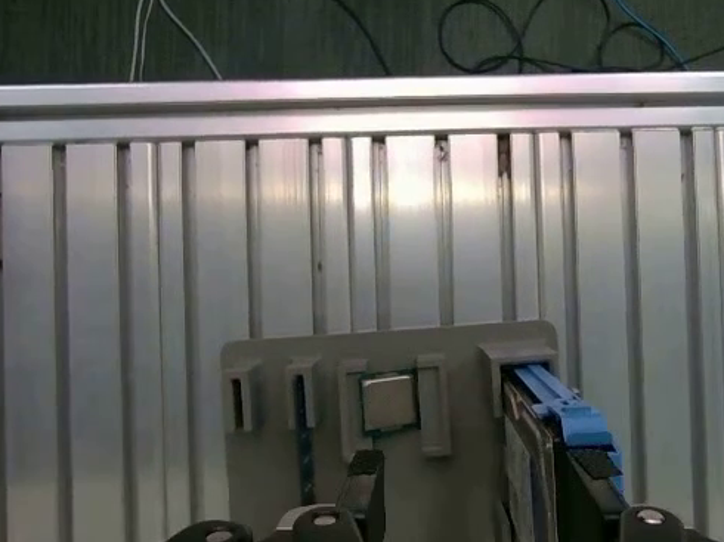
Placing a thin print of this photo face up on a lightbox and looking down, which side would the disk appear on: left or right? Right
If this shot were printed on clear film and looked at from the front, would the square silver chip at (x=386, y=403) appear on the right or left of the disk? Left
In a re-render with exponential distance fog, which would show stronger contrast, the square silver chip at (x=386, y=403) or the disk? The disk
